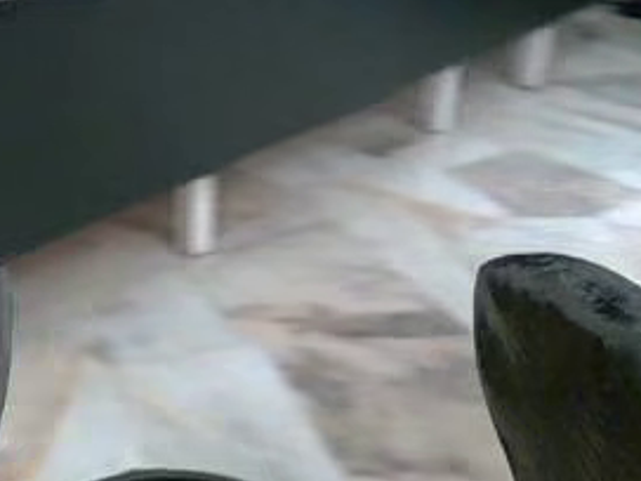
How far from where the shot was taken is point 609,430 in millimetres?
78

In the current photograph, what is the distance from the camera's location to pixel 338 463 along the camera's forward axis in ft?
3.921

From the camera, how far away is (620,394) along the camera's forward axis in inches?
3.03

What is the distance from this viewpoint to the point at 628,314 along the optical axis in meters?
0.082
